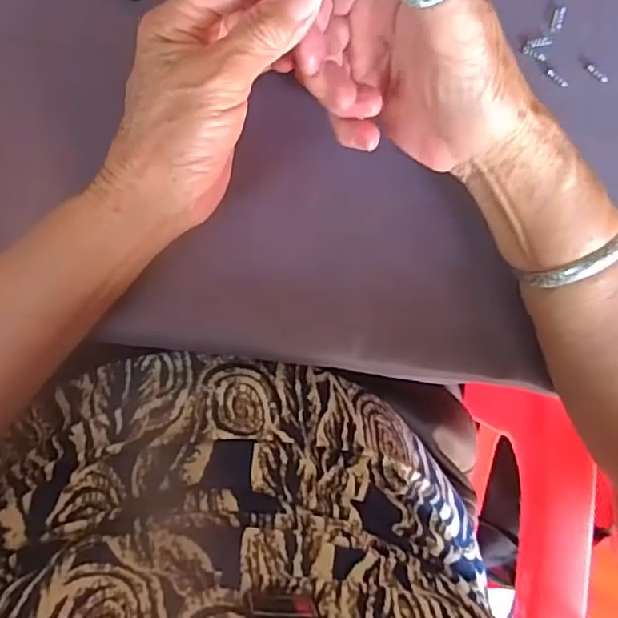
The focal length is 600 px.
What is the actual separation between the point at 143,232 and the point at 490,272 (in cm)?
18.6

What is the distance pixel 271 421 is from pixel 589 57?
0.28 metres

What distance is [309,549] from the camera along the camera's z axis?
0.863ft

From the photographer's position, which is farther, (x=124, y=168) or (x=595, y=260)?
(x=595, y=260)

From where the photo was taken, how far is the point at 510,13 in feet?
1.11

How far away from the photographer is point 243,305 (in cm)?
31.9

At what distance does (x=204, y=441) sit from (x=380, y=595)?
0.332 ft

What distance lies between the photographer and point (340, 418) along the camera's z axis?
333 millimetres

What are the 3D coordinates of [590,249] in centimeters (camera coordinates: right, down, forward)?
(12.5, -2.8, 27.8)

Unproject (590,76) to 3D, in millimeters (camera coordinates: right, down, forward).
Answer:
(162, -135, 349)

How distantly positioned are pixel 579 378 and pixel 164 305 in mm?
211

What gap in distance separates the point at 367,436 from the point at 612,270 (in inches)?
5.76

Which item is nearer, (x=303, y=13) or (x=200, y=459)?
(x=303, y=13)

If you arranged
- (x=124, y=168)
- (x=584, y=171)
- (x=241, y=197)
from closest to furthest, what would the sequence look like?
(x=124, y=168) → (x=584, y=171) → (x=241, y=197)

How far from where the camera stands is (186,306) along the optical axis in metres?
0.31

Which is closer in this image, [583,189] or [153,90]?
[153,90]

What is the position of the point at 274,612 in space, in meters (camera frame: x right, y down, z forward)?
(-0.014, 0.111, 0.232)

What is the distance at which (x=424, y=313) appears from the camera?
1.090 ft

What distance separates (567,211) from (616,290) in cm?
4.4

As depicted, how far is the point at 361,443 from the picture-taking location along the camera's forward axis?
32.8cm

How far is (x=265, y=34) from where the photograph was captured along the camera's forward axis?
0.23 meters

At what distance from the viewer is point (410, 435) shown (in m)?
0.38

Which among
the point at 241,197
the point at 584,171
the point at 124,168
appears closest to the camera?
the point at 124,168
